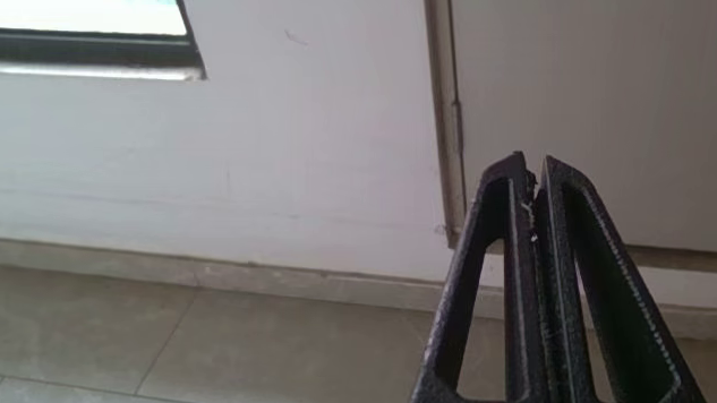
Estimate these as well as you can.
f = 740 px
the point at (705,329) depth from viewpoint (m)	1.333
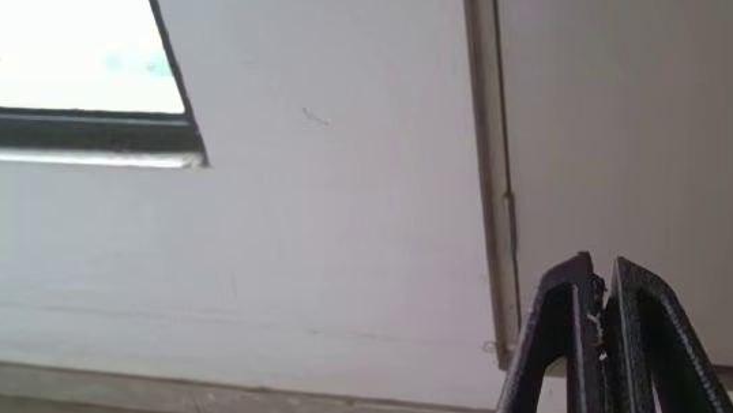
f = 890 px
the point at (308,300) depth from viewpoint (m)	1.427
